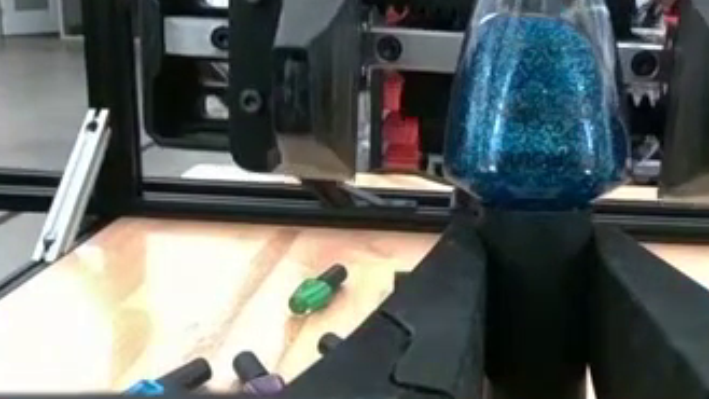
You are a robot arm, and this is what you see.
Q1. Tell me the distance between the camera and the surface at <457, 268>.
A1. Maybe 8.6 cm.

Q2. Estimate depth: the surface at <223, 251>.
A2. The surface at <223, 251> sits about 64.0 cm away.

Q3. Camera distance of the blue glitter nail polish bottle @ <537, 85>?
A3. I'd say 8.5 cm.

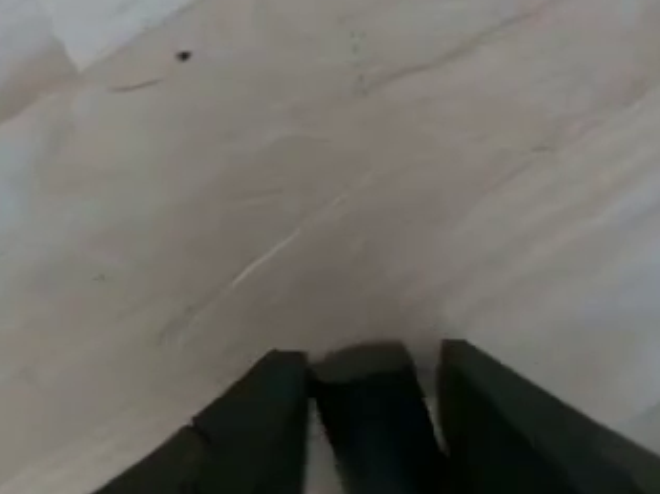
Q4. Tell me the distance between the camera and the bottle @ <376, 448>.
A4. Maybe 9.7 cm.

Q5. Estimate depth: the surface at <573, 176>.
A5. The surface at <573, 176> sits about 10.6 cm away.

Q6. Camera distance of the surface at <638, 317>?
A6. I'd say 11.1 cm.

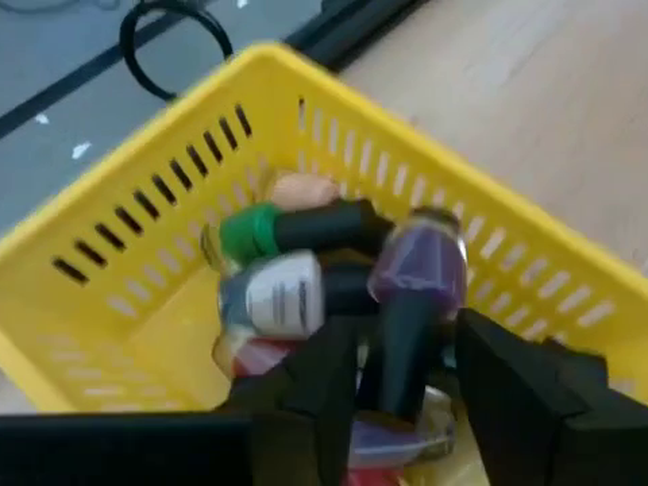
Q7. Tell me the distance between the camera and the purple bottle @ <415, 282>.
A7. Maybe 11.6 cm.

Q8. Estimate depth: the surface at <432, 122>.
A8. The surface at <432, 122> sits about 20.0 cm away.

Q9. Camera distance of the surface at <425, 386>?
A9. I'd say 11.3 cm.

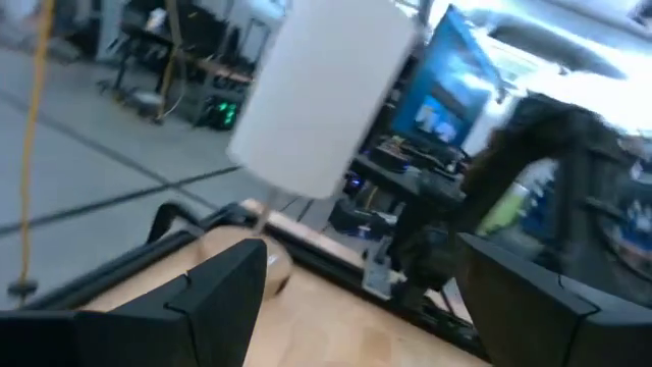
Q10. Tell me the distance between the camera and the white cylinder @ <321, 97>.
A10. Maybe 37.5 cm.

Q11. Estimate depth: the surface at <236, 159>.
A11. The surface at <236, 159> sits about 40.4 cm away.

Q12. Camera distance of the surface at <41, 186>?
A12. I'd say 178.2 cm.

